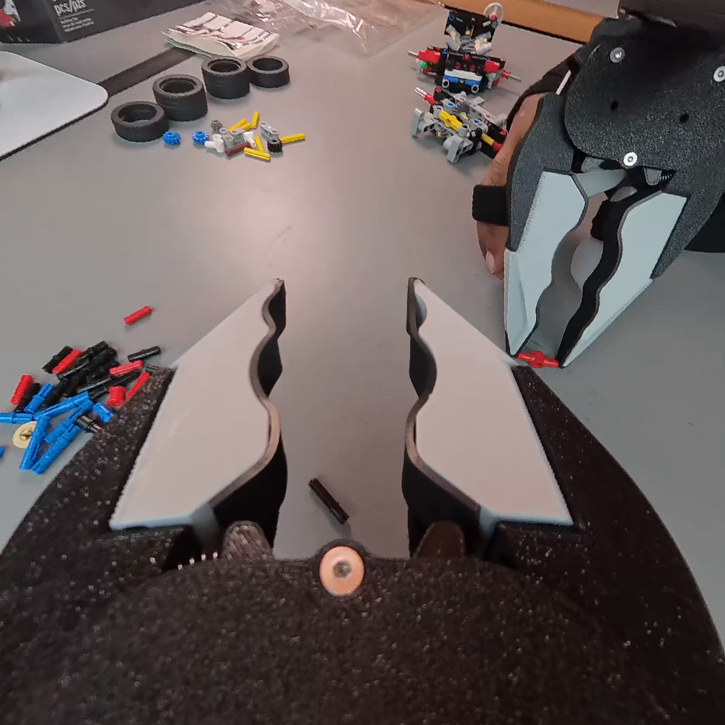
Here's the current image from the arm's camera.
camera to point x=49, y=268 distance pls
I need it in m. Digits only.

0.234

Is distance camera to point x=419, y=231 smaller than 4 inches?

no

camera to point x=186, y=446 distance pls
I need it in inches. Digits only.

2.9

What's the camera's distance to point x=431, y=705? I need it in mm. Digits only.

45

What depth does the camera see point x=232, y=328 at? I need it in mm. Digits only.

105

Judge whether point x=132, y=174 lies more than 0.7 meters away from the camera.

no

